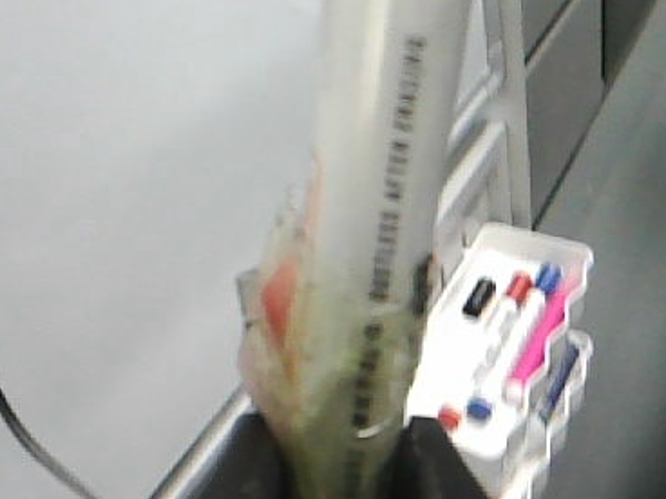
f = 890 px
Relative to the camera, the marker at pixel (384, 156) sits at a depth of 3.5 inches.
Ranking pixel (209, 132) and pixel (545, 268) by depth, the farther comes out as pixel (545, 268).
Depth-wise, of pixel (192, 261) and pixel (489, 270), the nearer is pixel (192, 261).
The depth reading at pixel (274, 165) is 16.1 inches.
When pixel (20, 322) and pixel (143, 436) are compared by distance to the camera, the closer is pixel (20, 322).
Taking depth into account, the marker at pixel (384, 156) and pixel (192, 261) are 11.3 inches apart.
